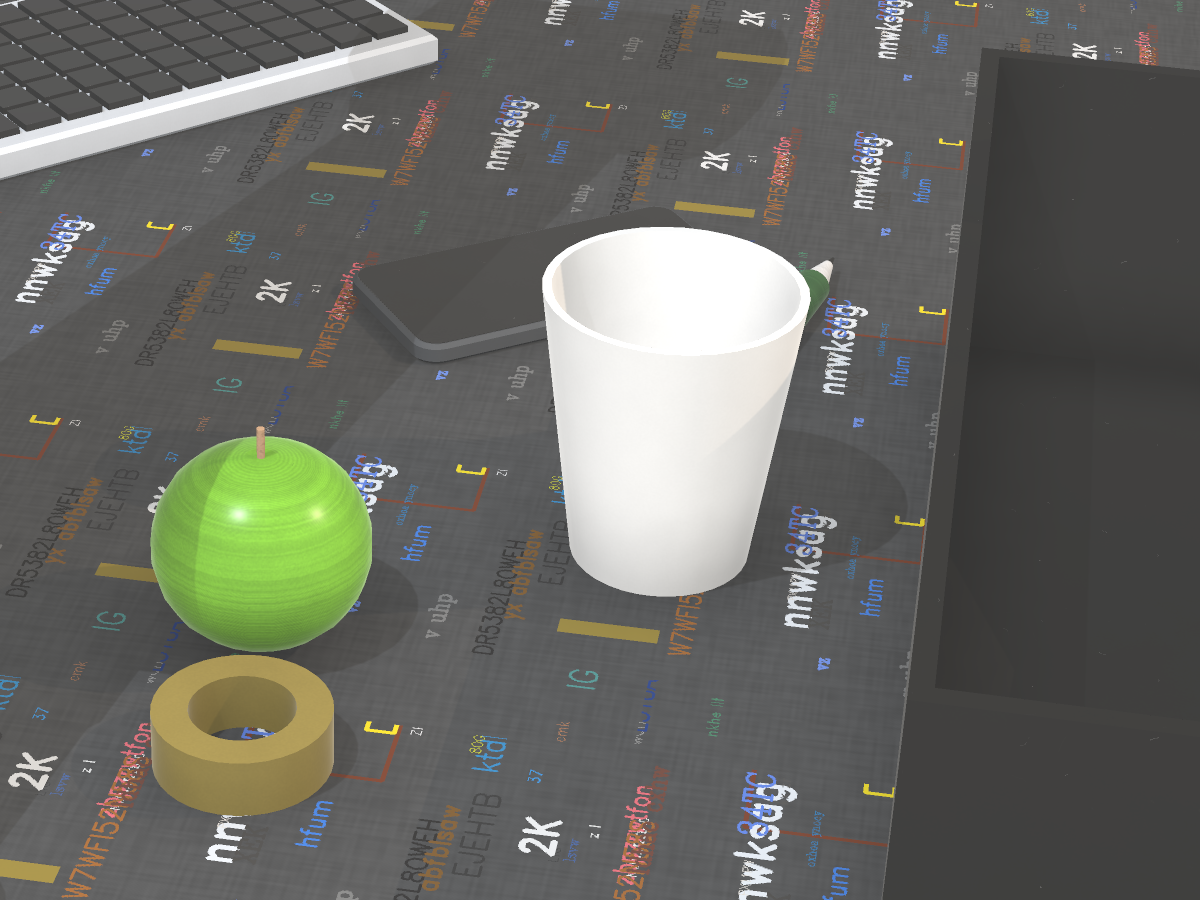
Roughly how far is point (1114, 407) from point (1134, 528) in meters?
0.081

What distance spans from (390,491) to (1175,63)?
509mm

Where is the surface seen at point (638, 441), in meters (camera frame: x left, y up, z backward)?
(-0.012, 0.003, -0.954)

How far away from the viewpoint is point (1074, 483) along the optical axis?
1.059 meters

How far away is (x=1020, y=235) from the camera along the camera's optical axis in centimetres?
111.3

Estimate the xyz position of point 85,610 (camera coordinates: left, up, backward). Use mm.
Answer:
(164, -51, -971)

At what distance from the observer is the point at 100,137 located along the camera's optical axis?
1243 mm

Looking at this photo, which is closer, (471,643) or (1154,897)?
(1154,897)

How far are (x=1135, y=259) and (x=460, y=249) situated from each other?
257mm

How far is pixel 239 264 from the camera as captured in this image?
1173 mm

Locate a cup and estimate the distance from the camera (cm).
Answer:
(663,413), 94.6 cm

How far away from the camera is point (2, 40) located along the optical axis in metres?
1.298

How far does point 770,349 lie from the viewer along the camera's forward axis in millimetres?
944

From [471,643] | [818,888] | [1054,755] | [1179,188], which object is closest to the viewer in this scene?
[1054,755]

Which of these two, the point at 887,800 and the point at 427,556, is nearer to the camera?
the point at 887,800

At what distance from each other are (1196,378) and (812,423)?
0.489ft

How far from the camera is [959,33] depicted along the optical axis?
139.5 cm

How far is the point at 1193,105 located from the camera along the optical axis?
1.077 m
